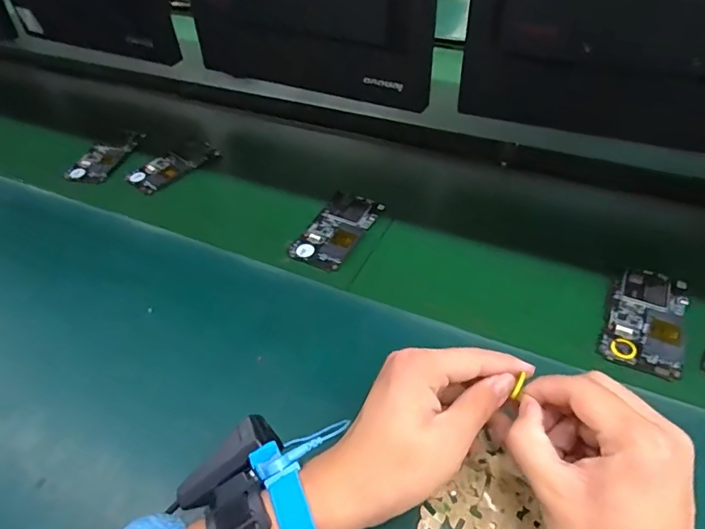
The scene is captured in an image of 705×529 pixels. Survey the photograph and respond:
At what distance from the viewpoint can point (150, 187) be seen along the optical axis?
0.670 m

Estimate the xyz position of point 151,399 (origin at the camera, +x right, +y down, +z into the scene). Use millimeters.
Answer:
(-177, 119, 437)

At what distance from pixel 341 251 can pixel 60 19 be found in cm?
86.4

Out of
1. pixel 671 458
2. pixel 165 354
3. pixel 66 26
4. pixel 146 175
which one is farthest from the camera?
pixel 66 26

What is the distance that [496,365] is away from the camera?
328 millimetres

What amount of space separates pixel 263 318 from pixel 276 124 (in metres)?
0.391

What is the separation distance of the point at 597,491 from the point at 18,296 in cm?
55.3

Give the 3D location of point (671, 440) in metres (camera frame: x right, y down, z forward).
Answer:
(0.161, 0.088, 0.245)

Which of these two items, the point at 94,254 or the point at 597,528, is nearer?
the point at 597,528

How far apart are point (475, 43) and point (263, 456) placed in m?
0.500

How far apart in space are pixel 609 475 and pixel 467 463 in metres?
0.133

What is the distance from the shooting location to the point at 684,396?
398 millimetres

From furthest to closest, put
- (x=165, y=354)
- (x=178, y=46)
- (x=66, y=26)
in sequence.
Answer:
(x=66, y=26) → (x=178, y=46) → (x=165, y=354)

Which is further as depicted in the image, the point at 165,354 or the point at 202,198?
the point at 202,198

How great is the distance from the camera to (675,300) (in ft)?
1.536

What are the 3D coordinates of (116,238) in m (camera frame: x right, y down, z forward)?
(-0.261, -0.028, 0.549)

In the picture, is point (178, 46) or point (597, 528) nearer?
point (597, 528)

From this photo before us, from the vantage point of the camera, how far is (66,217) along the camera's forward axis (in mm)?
563

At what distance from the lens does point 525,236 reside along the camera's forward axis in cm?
69.6

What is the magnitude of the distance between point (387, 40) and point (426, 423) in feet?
1.561

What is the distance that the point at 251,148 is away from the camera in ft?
2.482

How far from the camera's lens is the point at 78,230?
1.821ft

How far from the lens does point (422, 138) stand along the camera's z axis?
2.435ft
